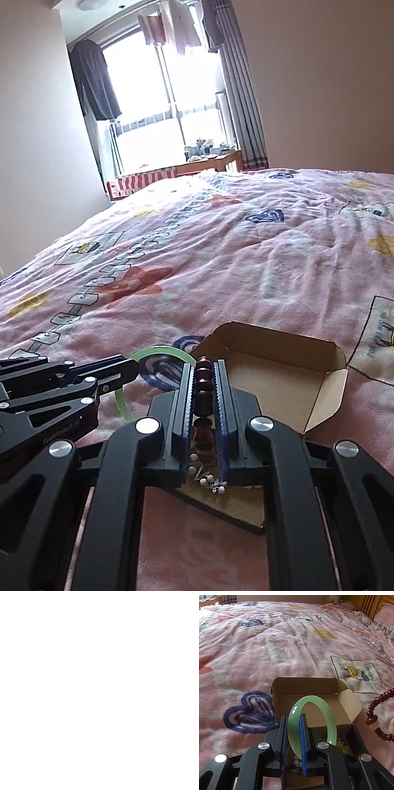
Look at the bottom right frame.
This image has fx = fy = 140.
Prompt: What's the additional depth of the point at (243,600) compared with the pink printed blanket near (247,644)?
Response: about 99.9 centimeters

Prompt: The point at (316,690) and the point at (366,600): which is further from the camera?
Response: the point at (366,600)

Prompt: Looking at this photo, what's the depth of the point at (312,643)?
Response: about 53.2 centimeters

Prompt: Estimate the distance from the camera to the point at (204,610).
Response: about 84.8 centimeters

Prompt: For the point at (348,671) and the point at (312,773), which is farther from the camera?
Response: the point at (348,671)

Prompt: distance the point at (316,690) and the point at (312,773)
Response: about 25.9 centimeters

